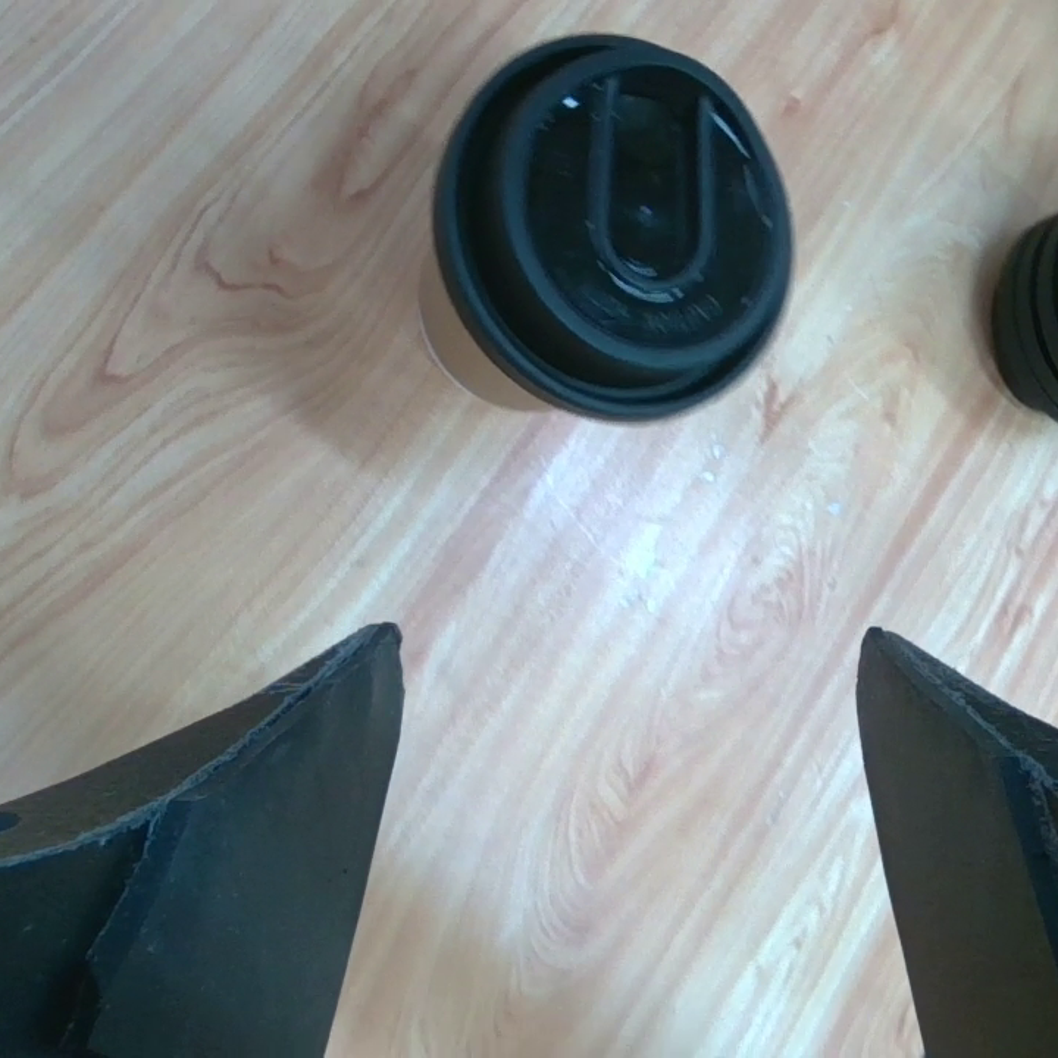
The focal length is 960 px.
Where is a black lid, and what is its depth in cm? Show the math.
Pixel: (610, 188)
Edges: (435, 227), (789, 227)
Apparent span = 789 − 435 = 354 px
Real span ≈ 8.0 cm
Distance from the camera = focal length × real span ÷ apparent span = 960 × 8.0 ÷ 354 = 21.7 cm
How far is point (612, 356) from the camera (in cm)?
20.1
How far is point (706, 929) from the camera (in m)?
0.335
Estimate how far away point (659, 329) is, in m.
0.207
